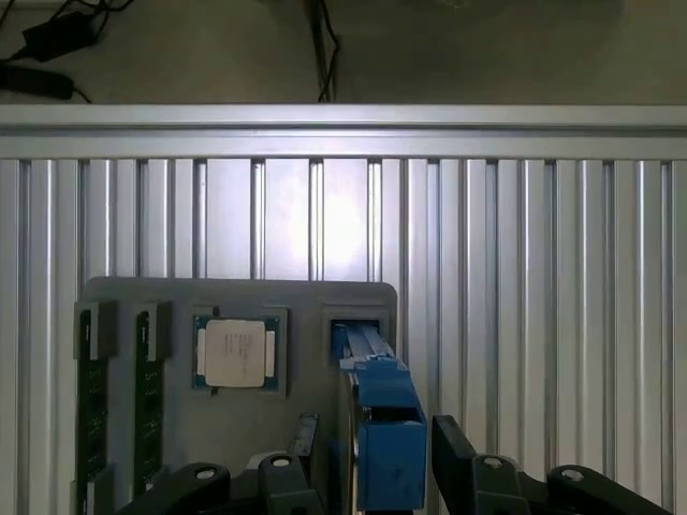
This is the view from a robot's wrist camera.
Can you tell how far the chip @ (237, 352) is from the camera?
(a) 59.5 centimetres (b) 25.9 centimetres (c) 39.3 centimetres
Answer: (b) 25.9 centimetres
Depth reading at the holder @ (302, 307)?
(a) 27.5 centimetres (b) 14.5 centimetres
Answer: (a) 27.5 centimetres
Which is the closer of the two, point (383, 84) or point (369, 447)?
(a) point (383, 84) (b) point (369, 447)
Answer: (b) point (369, 447)
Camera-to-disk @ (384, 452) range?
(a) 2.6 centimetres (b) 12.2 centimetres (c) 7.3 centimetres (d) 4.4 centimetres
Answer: (b) 12.2 centimetres
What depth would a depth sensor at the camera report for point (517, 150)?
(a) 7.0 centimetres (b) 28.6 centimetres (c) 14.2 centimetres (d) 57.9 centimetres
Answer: (b) 28.6 centimetres
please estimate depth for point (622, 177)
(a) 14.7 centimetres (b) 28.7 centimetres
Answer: (b) 28.7 centimetres
